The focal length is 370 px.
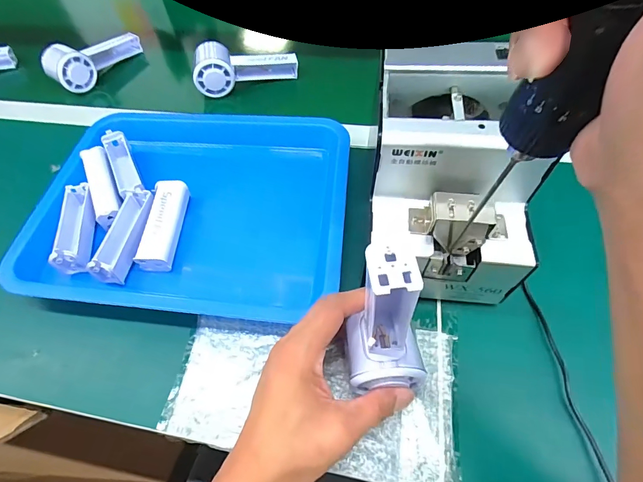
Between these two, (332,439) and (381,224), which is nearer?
(332,439)

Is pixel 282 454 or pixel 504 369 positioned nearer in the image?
pixel 282 454

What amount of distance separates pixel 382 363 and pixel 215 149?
394 mm

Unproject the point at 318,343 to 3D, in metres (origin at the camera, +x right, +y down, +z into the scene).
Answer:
(-0.003, 0.071, 0.256)

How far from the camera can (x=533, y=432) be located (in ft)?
0.995

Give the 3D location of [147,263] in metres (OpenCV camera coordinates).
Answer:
(-0.175, 0.022, 0.359)

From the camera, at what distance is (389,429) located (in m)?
0.292

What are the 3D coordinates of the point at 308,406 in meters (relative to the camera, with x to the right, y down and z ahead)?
(-0.009, 0.109, 0.244)

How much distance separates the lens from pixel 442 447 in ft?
0.949

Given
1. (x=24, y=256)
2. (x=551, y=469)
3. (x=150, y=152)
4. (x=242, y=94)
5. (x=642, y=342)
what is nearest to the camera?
(x=642, y=342)

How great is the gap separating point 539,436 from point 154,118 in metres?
0.547

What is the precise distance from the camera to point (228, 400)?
30.3 cm

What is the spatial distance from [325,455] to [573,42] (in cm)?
24.5

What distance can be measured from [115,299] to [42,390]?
0.325 feet

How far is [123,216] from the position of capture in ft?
1.249

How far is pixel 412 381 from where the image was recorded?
0.289 m

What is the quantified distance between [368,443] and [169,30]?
109.3cm

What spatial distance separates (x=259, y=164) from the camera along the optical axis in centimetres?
53.3

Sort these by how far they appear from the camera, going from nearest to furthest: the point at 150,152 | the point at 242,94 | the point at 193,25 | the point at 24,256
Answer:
the point at 24,256 < the point at 150,152 < the point at 242,94 < the point at 193,25

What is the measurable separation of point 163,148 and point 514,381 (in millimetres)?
477

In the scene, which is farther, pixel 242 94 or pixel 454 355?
pixel 242 94

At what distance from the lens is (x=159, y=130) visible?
0.492 metres

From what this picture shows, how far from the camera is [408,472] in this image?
0.279m
